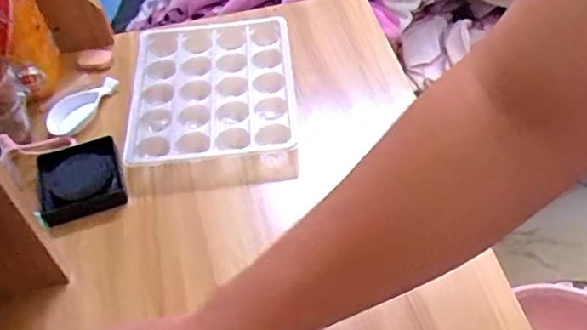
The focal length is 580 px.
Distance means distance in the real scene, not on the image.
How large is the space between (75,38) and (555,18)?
553mm

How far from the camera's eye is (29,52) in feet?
2.009

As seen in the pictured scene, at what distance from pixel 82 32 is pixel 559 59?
21.52 inches

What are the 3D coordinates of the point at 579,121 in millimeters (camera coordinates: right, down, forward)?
(158, -24, 321)

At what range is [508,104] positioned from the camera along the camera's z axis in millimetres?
332

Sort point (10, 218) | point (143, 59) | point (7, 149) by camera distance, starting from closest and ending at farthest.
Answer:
1. point (10, 218)
2. point (7, 149)
3. point (143, 59)

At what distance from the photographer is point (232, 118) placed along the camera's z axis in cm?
59.8

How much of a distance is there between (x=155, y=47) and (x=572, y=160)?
47.2cm

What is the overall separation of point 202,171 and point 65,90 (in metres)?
0.218

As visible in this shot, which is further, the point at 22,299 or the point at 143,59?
the point at 143,59

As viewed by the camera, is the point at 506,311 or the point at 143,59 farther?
the point at 143,59

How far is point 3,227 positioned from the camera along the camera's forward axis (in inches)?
18.25

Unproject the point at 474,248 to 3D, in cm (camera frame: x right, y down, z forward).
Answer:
(11.2, 5.2, 36.1)

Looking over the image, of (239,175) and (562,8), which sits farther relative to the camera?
(239,175)

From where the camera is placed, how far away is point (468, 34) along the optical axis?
1.112 m

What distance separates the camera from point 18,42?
0.594m

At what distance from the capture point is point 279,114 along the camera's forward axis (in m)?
0.591

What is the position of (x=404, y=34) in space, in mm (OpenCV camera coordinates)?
(210, -247, 1097)

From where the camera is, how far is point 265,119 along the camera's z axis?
59.4 cm

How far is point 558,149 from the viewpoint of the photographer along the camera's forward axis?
1.081 feet

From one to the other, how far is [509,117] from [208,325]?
0.227 metres

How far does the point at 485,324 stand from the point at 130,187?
345 mm

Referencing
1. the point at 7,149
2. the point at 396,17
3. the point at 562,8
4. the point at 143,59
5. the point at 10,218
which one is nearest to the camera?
the point at 562,8
